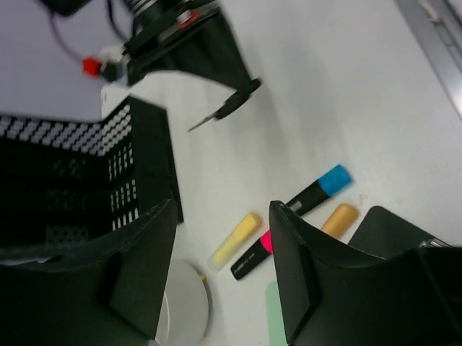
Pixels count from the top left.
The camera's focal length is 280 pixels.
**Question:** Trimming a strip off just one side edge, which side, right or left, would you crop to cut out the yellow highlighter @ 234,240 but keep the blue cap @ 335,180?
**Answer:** left

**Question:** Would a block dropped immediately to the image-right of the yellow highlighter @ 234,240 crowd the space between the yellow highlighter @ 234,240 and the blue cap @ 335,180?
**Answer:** yes

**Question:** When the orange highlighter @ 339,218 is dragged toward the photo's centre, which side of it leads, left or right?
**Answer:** left

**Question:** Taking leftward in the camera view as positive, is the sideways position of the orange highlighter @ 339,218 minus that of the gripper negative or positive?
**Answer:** negative

